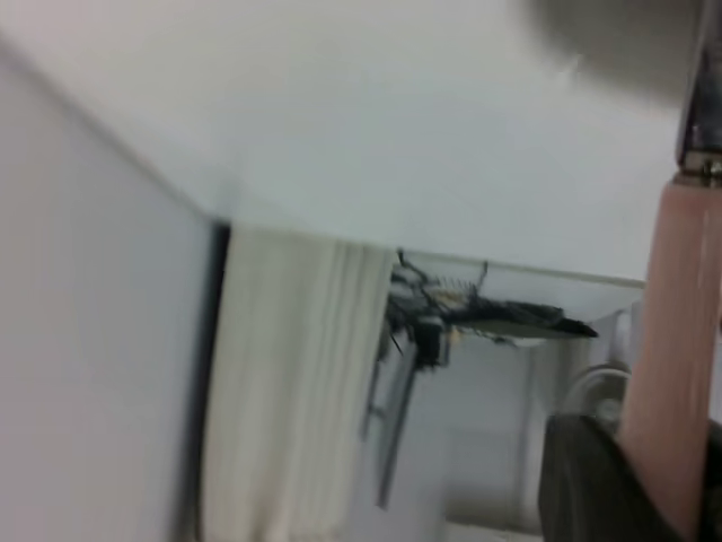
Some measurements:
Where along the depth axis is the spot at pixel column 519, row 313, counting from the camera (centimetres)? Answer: 147.3 centimetres from the camera.
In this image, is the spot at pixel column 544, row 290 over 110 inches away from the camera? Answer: no
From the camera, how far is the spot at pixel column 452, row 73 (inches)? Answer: The camera is 12.3 inches from the spot at pixel column 452, row 73.
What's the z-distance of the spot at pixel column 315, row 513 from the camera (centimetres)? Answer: That's 80.0 centimetres.
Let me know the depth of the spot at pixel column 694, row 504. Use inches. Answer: Depth: 4.5 inches.
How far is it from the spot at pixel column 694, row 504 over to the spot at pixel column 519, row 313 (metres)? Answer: ~1.391 metres
